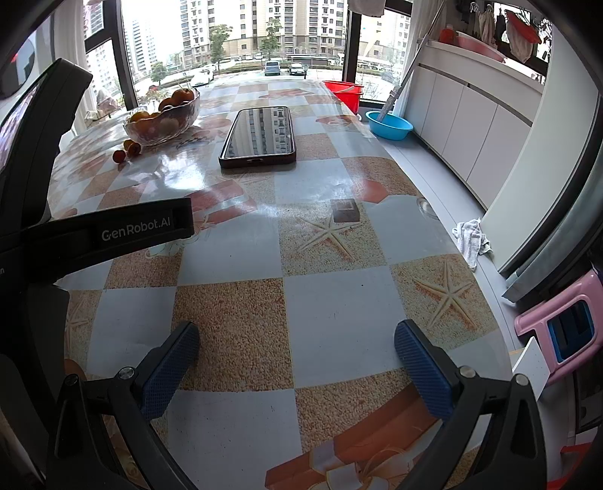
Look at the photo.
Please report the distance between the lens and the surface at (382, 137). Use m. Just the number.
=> 1.409
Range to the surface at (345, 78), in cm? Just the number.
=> 137.0
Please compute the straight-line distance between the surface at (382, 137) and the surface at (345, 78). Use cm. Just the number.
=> 57.4
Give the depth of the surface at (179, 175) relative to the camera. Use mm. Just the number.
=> 199
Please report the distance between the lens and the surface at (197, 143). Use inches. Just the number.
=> 9.6
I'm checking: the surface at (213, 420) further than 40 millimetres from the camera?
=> Yes.
